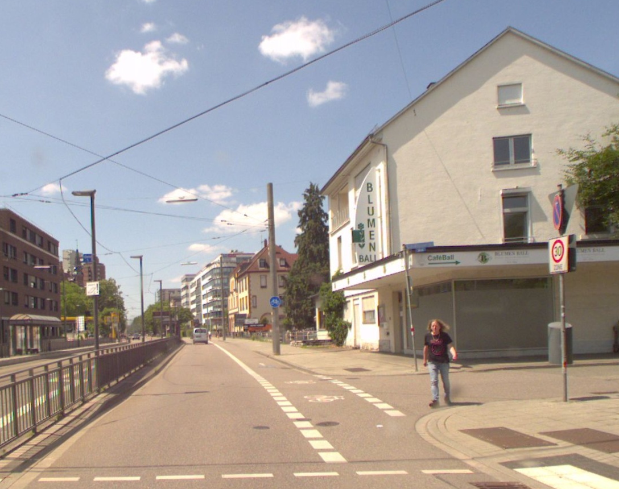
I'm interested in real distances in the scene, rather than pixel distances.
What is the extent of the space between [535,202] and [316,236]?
32204mm

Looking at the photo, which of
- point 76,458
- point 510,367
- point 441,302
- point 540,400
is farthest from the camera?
point 441,302

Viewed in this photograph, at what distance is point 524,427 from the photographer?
7.98 meters

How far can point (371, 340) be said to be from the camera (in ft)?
94.5

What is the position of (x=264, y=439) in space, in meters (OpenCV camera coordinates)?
(-0.61, 2.58, 7.19)

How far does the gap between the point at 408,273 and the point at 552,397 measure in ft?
32.4

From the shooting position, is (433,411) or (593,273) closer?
(433,411)

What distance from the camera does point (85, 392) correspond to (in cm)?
1003

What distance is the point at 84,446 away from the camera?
6451 millimetres

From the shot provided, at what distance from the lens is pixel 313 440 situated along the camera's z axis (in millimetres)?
7230

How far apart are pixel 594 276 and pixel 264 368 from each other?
1175 centimetres

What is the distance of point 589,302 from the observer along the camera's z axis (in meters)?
21.1

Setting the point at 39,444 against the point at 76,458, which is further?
the point at 39,444

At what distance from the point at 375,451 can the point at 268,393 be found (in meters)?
5.61

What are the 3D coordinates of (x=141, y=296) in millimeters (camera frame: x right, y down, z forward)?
(-7327, 2154, 22924)

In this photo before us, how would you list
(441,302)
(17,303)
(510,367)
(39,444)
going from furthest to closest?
(17,303), (441,302), (510,367), (39,444)

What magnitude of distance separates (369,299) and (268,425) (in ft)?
69.9

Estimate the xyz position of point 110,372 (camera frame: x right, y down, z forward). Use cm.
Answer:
(-496, 308, 1278)

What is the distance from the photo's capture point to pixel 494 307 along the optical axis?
20.4 metres

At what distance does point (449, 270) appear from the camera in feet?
67.3

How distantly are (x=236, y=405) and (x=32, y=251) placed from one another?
72122mm

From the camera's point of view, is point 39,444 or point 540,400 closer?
point 39,444

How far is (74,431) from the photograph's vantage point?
736 cm
